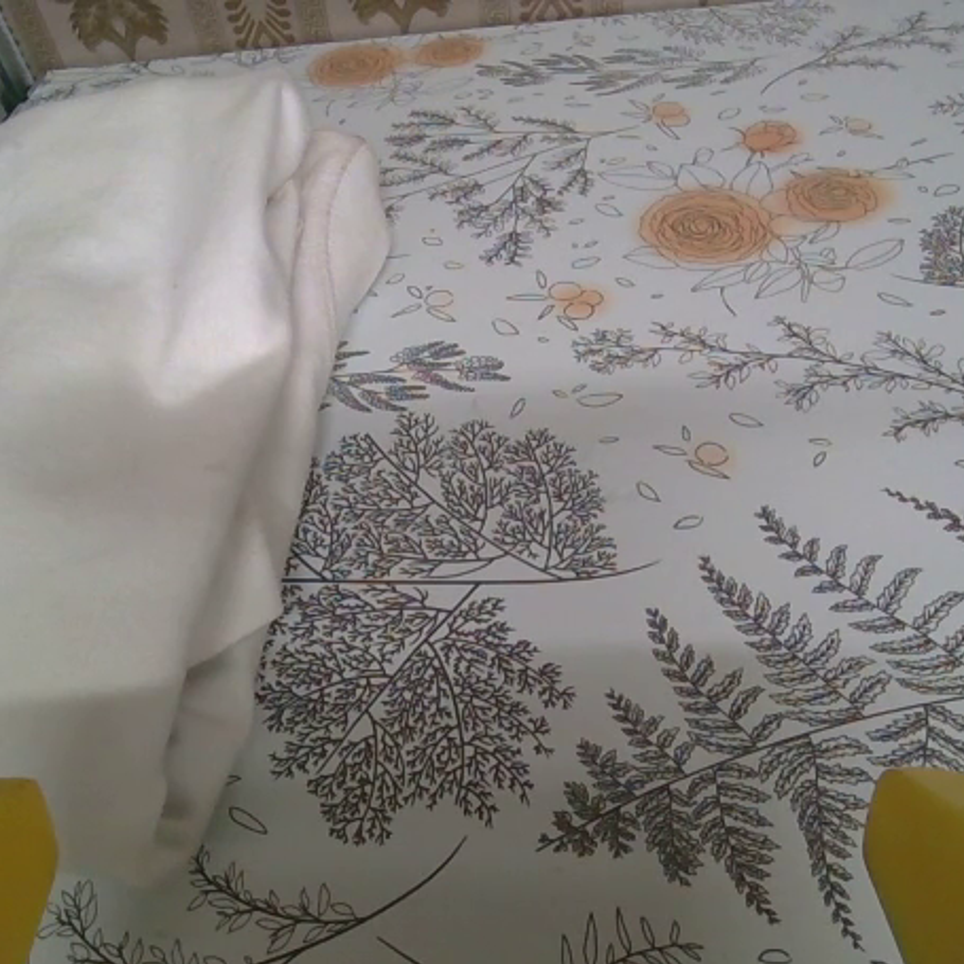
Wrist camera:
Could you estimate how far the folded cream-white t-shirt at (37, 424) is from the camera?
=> around 0.170 m
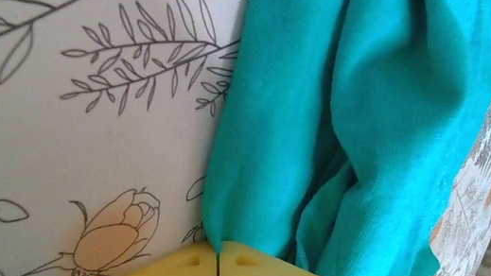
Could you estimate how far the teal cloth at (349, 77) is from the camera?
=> around 0.091 m
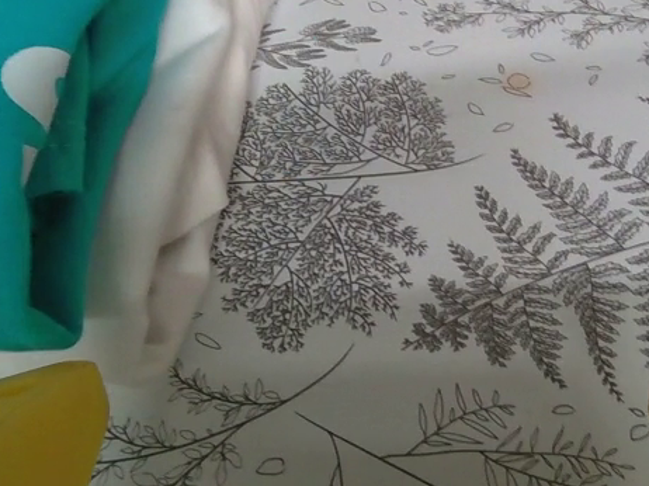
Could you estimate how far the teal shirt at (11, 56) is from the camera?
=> around 0.107 m
